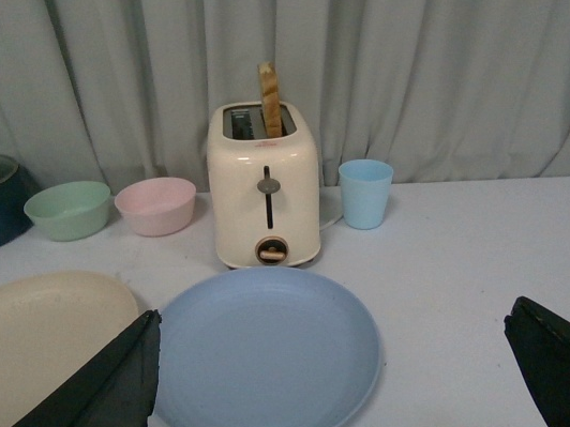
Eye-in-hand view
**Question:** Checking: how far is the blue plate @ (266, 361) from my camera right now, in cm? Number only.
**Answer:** 40.9

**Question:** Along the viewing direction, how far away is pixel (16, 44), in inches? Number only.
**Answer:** 22.2

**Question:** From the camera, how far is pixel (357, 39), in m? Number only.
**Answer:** 0.592

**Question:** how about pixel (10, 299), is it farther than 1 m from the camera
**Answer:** no

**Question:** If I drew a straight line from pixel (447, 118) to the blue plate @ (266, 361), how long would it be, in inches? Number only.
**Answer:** 18.7

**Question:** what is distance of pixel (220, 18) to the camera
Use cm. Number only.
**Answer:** 55.9

